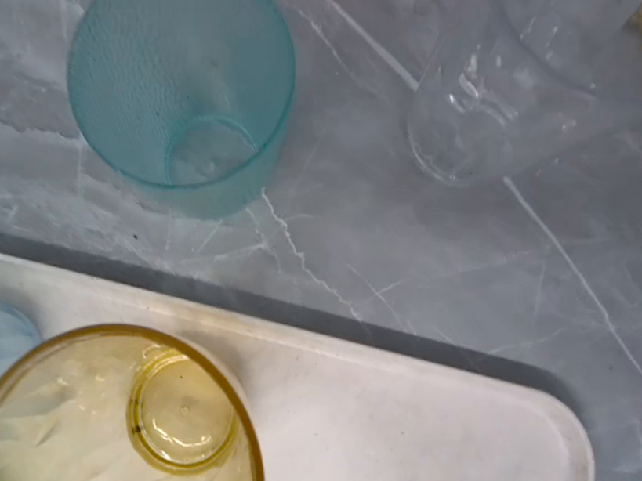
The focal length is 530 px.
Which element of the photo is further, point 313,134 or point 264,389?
point 313,134

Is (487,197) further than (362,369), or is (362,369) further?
(487,197)

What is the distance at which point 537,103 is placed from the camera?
0.184m

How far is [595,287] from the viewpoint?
1.004 ft

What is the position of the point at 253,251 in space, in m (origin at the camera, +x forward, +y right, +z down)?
(0.288, -0.038, 0.006)

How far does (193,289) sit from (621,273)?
22.9cm

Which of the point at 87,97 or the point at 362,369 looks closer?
the point at 87,97

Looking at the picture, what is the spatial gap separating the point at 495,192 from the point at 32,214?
0.256 m

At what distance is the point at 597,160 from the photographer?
316 millimetres

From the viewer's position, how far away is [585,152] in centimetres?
31.6

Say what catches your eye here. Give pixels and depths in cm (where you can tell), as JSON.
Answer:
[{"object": "tray", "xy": [437, 462], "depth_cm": 28.0}, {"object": "clear glass", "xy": [542, 16]}]

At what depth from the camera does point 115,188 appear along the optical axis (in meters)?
0.285

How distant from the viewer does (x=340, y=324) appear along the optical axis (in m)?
0.288

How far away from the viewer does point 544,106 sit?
185 mm

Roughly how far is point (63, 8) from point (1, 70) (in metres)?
0.050

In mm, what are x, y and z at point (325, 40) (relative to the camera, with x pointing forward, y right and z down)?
(311, 0, -106)

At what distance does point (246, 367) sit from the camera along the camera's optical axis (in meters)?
0.276

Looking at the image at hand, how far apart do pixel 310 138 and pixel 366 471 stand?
0.170 m
